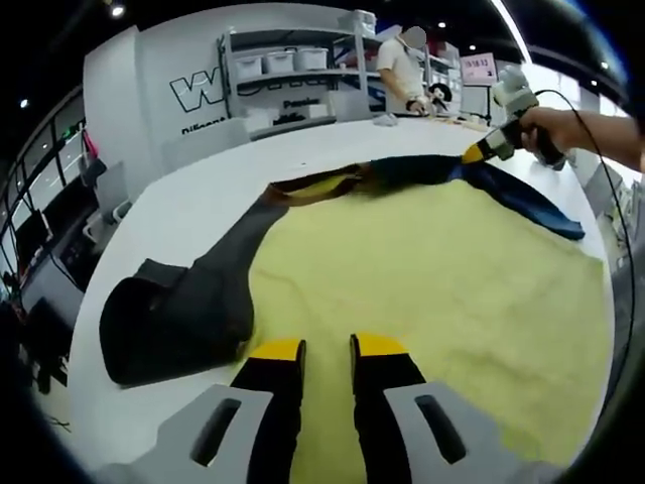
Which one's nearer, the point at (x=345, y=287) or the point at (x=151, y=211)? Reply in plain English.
Of the point at (x=345, y=287) and the point at (x=151, y=211), nearest the camera position is the point at (x=345, y=287).
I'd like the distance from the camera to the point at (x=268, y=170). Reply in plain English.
The range from the camera to the point at (x=268, y=170) is 16.3 inches.
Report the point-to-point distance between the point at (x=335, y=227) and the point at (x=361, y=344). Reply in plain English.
The direct distance between the point at (x=335, y=227) and the point at (x=361, y=344) works out to 5.3 inches.
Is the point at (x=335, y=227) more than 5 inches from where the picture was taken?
yes
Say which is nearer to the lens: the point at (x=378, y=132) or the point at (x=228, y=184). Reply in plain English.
Of the point at (x=228, y=184) and the point at (x=378, y=132), the one nearer the lens is the point at (x=228, y=184).
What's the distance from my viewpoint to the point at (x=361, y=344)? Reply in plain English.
As far as I can tell, the point at (x=361, y=344) is 3.8 inches from the camera.
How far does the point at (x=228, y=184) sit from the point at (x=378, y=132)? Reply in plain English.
From the point at (x=378, y=132) to the point at (x=228, y=184) it is 22.2 inches.
